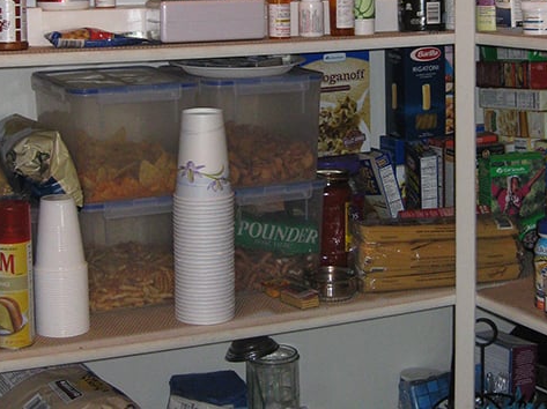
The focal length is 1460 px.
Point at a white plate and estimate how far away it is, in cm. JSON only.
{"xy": [241, 66], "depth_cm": 225.4}
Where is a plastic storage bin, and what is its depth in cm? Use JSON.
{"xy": [117, 126], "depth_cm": 216.3}
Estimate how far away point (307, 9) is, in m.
2.187
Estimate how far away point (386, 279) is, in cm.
225.9
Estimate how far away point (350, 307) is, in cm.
220.4
